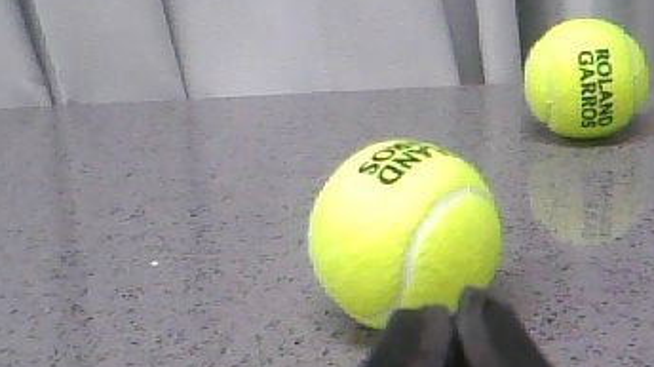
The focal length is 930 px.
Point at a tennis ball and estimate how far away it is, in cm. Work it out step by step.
Location: (403, 221)
Opposite edges: (308, 252), (494, 204)
Size in pixels = sqrt((494 - 308)**2 + (252 - 204)**2) = 192 px
True size ~ 6.6 cm
Depth = focal length * true size / size in pixels = 930 * 6.6 / 192 = 32.0 cm
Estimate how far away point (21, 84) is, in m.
0.668
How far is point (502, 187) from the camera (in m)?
0.465
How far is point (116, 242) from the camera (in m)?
0.432
